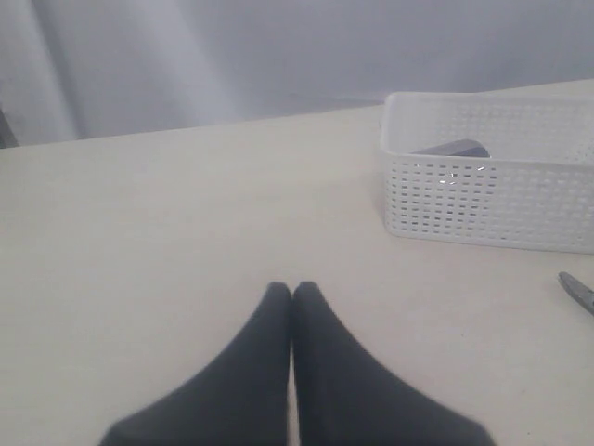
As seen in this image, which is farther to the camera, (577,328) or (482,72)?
(482,72)

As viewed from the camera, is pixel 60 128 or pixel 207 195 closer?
pixel 207 195

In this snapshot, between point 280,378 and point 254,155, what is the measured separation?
0.522 metres

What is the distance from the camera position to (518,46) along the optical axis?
2.708ft

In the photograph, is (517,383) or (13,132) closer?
(517,383)

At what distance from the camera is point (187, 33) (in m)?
0.673

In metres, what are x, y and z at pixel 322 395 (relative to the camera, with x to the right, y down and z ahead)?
(0.004, 0.028, 0.066)

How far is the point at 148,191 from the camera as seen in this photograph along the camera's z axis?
522mm

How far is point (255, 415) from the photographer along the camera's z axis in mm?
58

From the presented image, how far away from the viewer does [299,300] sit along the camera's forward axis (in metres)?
0.105

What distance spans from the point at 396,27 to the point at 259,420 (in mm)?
781

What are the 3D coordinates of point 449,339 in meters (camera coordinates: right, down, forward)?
(0.110, 0.098, 0.329)

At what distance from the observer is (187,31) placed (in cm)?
67.1

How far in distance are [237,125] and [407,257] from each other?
0.359 metres

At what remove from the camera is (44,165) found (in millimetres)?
586

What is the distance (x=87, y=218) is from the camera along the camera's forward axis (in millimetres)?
481

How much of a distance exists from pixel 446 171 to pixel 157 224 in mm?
285

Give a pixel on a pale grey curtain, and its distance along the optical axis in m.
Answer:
[187, 65], 0.696 m
